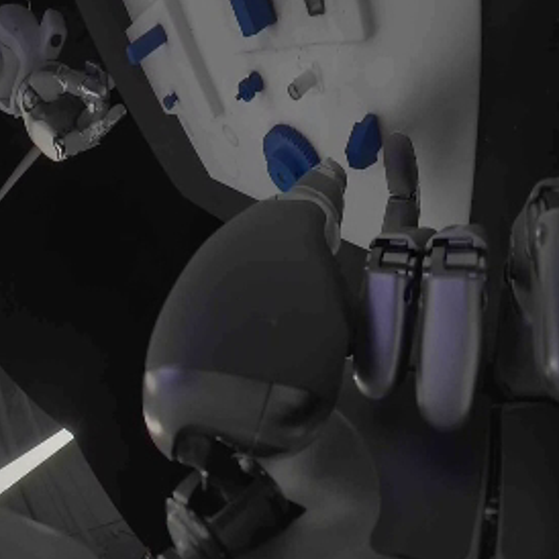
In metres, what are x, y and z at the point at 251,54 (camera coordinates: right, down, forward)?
(-0.026, -0.131, 0.180)

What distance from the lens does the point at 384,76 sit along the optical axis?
12.0 cm

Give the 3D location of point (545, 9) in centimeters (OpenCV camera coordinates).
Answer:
(9.4, -7.5, 4.7)

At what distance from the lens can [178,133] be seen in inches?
18.02

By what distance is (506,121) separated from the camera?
91mm

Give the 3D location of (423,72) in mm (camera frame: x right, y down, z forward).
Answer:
(65, -76, 102)

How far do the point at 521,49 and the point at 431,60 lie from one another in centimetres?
4.1

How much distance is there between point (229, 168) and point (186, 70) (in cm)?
14.2

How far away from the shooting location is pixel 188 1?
0.600 feet

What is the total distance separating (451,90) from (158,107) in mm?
493

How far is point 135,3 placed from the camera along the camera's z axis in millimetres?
245

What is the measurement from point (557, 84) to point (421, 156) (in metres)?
0.082

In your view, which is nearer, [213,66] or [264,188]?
[213,66]

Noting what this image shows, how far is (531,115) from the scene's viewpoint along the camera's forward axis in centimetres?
7.9

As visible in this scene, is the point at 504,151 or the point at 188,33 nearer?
the point at 504,151

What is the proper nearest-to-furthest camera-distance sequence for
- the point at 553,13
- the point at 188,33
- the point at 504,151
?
the point at 553,13 → the point at 504,151 → the point at 188,33

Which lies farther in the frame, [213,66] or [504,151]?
[213,66]

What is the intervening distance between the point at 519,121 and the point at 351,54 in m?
0.092

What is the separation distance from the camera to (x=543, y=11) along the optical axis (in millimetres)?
49

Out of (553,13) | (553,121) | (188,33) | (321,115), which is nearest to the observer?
(553,13)

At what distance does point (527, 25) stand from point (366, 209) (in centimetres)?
16.2

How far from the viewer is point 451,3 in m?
0.070

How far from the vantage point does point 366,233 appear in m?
0.239
